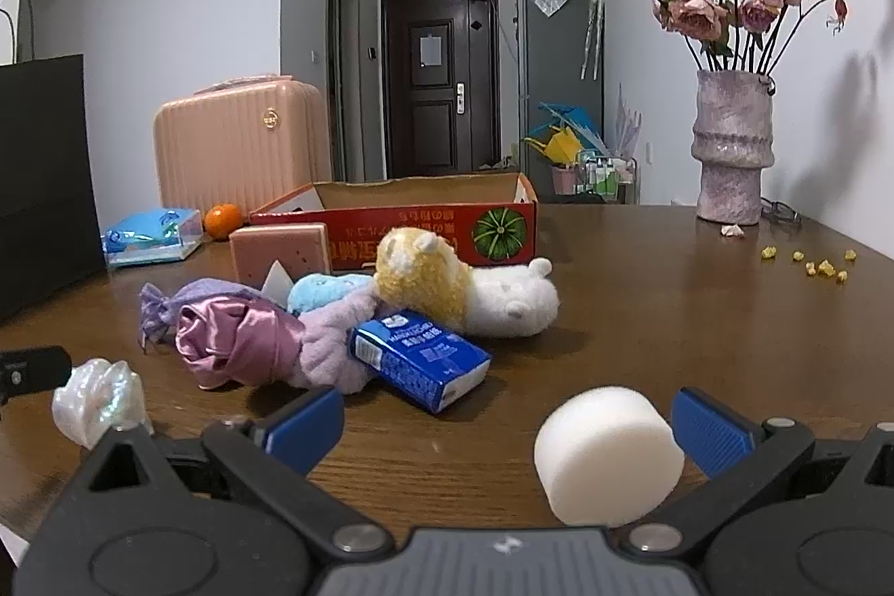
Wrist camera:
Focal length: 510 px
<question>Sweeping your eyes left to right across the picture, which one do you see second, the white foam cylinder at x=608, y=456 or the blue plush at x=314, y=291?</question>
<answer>the white foam cylinder</answer>
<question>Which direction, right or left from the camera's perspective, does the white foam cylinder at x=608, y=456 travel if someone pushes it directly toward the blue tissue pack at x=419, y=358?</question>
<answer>left</answer>
